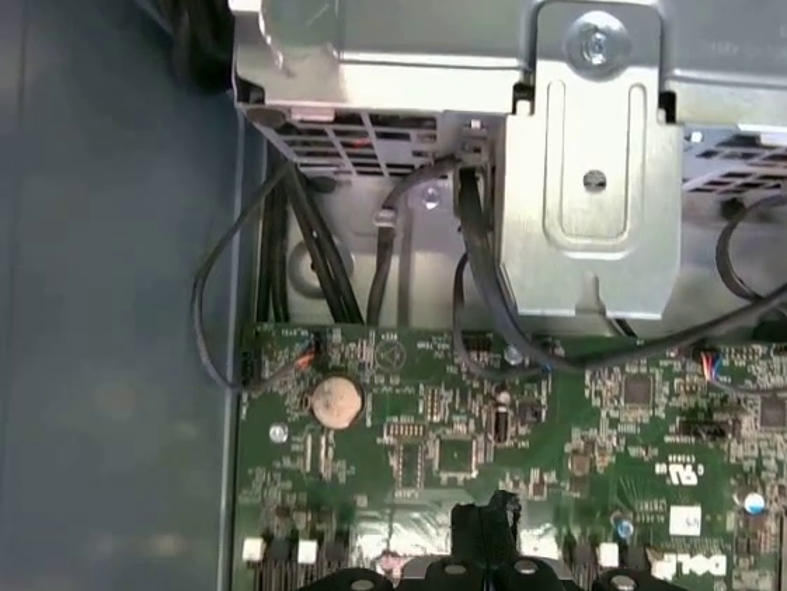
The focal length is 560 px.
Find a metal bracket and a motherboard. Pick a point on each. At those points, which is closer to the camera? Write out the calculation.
Metal bracket: pixel (591, 188), depth ≈ 14.8 cm
Motherboard: pixel (637, 466), depth ≈ 23.0 cm
Depths: 14.8 < 23.0
Closer: metal bracket
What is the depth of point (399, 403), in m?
0.228
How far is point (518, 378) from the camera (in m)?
0.229
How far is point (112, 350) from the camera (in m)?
0.136
